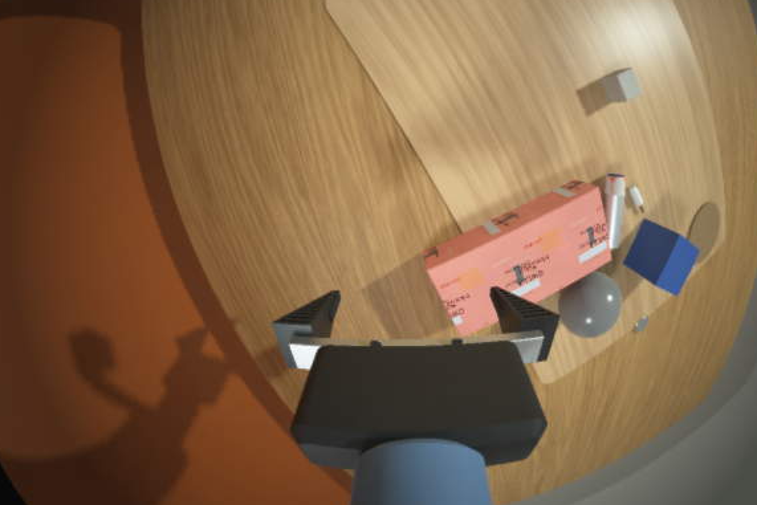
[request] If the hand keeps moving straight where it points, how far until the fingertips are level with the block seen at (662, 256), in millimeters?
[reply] approximately 48 millimeters
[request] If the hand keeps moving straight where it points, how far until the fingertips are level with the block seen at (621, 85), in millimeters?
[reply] approximately 76 millimeters
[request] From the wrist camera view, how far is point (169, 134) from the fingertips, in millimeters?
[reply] approximately 271 millimeters
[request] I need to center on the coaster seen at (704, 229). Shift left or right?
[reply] right
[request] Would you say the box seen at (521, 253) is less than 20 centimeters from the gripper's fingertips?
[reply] yes
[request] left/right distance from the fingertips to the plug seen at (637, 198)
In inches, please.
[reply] right: 8.9 inches
